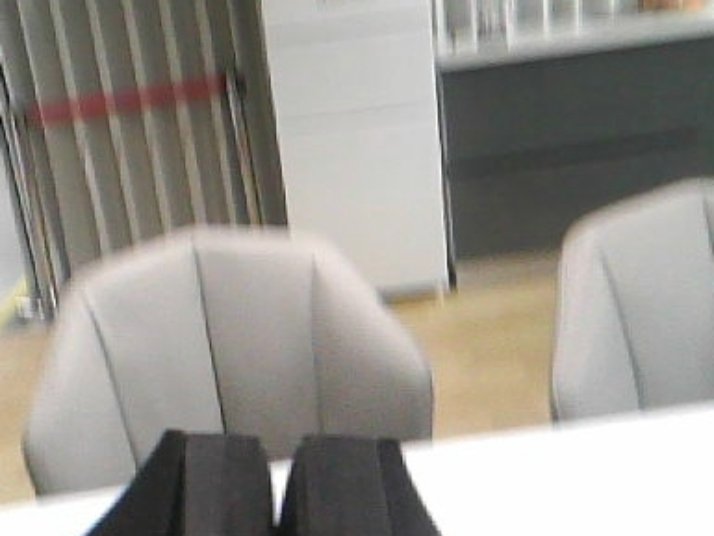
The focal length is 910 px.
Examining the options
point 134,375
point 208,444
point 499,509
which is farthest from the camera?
point 134,375

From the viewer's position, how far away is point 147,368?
113.3cm

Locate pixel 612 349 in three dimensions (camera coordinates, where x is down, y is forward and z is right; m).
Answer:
(0.095, 1.081, 0.294)

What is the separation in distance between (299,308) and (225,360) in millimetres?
122

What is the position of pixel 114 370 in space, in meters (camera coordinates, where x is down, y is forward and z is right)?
(0.127, 1.111, -0.303)

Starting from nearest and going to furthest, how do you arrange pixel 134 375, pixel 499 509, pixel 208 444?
1. pixel 208 444
2. pixel 499 509
3. pixel 134 375

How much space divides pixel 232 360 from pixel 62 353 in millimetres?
220

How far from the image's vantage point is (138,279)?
113.7 centimetres

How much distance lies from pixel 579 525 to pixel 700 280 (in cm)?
47.3

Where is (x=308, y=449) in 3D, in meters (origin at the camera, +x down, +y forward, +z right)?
(0.022, 0.108, -0.006)

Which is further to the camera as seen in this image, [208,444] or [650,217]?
[650,217]

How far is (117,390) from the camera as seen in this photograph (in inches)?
43.77

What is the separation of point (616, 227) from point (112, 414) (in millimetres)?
657

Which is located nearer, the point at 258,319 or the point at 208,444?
the point at 208,444

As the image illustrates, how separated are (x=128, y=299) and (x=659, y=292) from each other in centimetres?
64.6

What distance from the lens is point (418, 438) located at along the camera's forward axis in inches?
43.34

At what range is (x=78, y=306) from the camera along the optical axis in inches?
43.78

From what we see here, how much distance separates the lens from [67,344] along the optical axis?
1.08 meters

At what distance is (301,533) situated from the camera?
9.2 centimetres

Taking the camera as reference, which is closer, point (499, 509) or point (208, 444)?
point (208, 444)

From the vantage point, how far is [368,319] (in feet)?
3.71

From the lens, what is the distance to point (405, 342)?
1123mm

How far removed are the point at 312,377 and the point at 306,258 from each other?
6.04 inches
